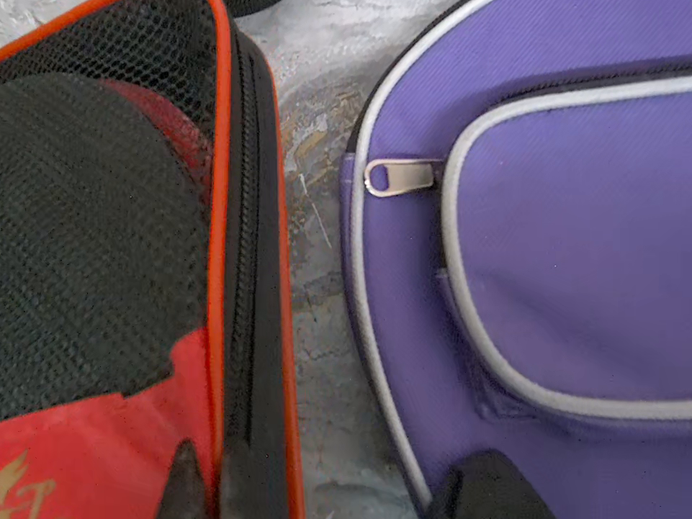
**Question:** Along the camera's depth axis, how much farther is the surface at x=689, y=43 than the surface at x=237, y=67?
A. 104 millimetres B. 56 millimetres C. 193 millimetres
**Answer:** B

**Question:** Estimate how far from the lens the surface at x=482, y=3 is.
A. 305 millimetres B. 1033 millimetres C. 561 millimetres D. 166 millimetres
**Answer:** D

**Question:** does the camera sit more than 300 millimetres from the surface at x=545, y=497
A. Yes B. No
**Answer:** B

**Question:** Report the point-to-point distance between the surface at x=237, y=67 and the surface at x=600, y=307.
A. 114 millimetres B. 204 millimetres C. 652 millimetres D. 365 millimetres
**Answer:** A

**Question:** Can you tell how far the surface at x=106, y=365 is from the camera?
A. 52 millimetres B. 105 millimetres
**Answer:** B

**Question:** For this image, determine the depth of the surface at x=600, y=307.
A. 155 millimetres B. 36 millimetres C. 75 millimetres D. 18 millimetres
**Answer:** A

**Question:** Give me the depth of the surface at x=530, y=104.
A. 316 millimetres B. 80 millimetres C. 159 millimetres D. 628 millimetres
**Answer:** C

